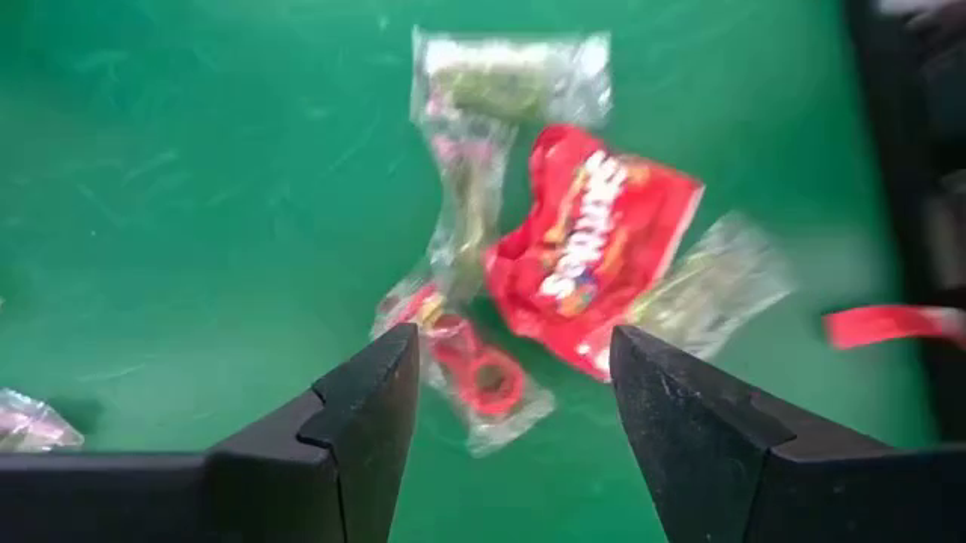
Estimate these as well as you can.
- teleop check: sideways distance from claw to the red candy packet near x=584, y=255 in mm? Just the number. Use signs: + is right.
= 28
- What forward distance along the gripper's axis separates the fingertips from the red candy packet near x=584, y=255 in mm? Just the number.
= 78
